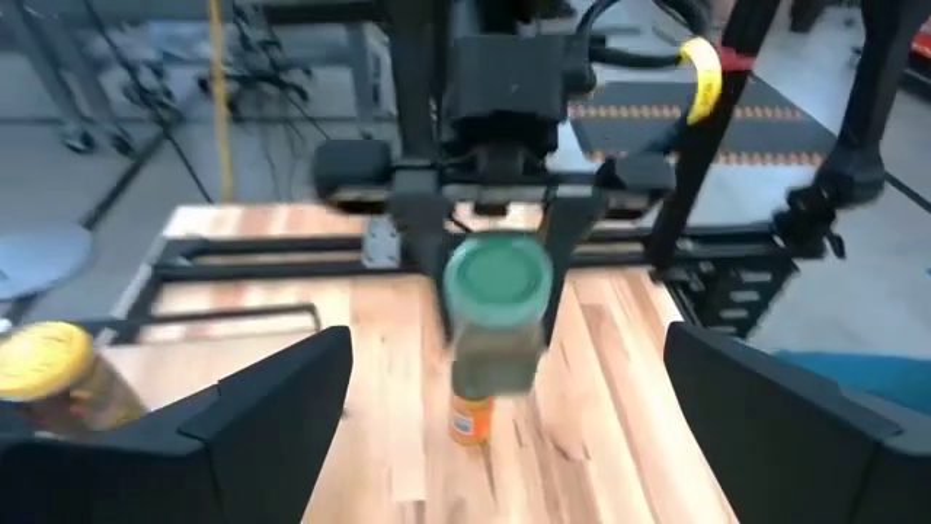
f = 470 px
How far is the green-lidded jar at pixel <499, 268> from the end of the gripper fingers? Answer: roughly 3.8 in
